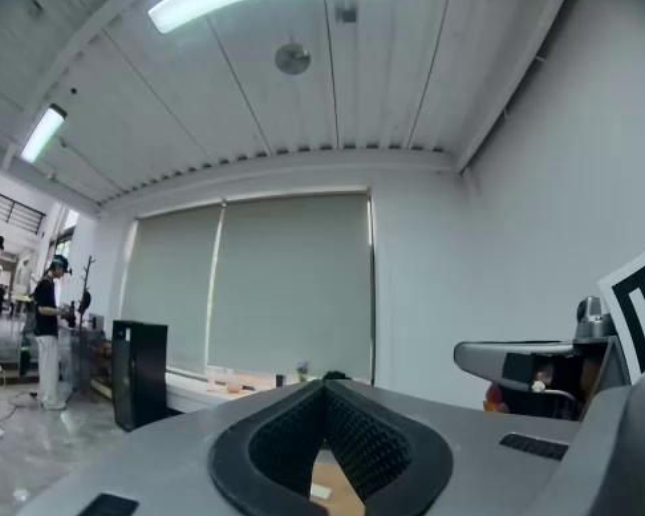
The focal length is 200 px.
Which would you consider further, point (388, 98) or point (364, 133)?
point (364, 133)

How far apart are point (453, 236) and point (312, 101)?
1.734 meters

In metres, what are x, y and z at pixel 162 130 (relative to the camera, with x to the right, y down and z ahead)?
(-1.564, -1.317, 1.522)

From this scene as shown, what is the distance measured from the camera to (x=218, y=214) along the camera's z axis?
2307 millimetres

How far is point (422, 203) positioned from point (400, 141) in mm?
691

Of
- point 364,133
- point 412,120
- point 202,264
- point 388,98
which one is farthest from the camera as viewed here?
point 202,264

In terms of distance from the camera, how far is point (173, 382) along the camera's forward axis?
63.32 inches

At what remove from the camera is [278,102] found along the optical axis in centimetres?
147.6

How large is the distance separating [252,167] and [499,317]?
2861 mm

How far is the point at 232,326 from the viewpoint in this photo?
6.180 ft

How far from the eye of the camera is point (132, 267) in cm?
229.2

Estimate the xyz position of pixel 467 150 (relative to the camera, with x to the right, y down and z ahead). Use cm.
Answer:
(139.8, -107.7, 161.2)

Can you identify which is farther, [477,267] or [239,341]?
[239,341]

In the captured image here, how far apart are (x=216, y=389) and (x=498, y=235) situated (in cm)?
308.9

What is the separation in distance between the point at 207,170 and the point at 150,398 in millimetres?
2518

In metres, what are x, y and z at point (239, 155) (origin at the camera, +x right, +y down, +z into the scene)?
(-0.919, -1.168, 2.066)

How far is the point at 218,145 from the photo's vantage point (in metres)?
1.873

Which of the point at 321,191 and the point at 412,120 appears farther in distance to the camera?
the point at 321,191

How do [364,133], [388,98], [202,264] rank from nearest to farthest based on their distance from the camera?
[388,98], [364,133], [202,264]

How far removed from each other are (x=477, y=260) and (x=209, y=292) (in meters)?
2.780

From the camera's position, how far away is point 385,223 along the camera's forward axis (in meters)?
1.844

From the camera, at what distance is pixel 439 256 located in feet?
5.559

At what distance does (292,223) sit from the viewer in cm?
214.3
